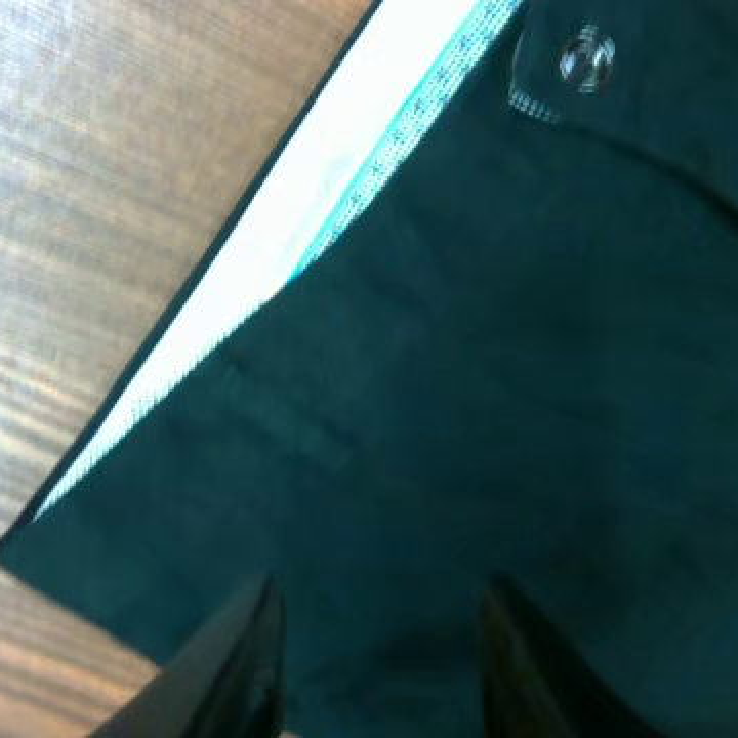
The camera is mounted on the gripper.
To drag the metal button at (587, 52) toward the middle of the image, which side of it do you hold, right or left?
left

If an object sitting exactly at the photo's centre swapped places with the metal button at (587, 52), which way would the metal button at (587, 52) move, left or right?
left

